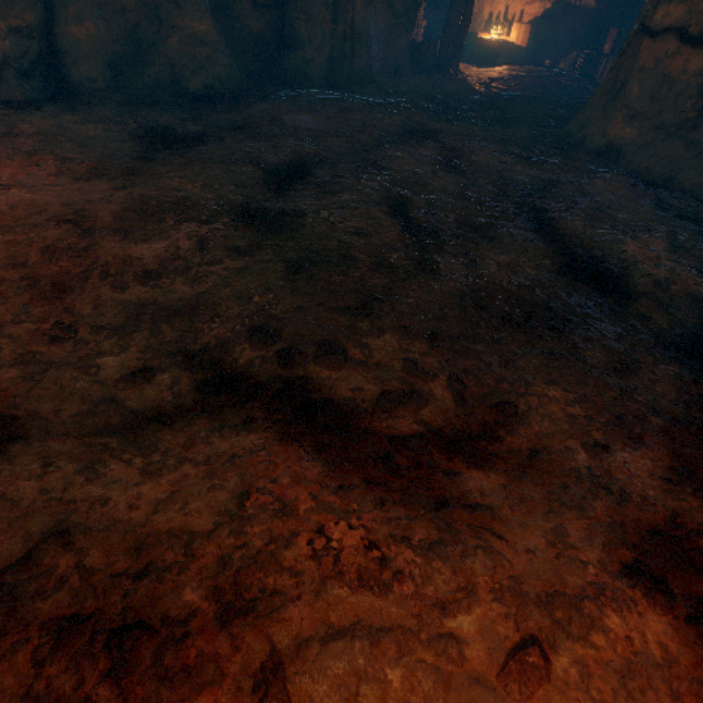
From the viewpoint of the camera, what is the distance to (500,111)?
29.6 feet

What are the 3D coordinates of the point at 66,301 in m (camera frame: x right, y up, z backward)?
(-1.85, 0.33, -2.96)

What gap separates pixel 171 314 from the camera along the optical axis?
2967 mm

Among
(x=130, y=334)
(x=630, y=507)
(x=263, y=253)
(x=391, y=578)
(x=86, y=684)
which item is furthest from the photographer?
(x=263, y=253)

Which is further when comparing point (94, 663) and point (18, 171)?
point (18, 171)

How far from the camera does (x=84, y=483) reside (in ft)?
6.43

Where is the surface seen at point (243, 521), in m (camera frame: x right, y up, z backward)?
(-0.43, -0.66, -1.92)

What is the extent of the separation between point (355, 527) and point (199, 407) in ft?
3.40

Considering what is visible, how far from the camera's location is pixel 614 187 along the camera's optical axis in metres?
6.06

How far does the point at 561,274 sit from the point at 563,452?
2.01 metres

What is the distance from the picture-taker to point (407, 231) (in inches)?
167

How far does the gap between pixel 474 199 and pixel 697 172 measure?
3179 millimetres

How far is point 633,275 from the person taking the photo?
167 inches

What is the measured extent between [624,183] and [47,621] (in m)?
7.09

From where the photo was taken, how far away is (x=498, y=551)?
2.06 meters

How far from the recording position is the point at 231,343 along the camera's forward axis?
277 cm

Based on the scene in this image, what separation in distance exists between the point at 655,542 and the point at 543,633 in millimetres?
853

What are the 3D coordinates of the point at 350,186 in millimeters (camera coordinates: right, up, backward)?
(-20, 1710, -4792)

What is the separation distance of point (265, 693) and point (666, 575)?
5.64 ft

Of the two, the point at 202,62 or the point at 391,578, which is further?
the point at 202,62

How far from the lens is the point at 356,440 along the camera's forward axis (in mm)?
2479

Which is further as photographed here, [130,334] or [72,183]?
[72,183]

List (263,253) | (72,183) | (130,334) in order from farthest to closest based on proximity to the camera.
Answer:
(72,183) → (263,253) → (130,334)
